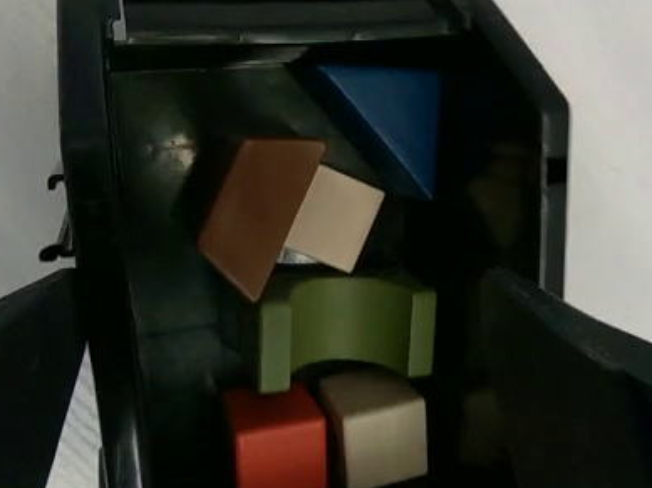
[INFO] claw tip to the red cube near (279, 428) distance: 7 cm
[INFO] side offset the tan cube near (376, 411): 3 cm to the right
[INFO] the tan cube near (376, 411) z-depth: 21 cm
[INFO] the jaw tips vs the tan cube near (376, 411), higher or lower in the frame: higher
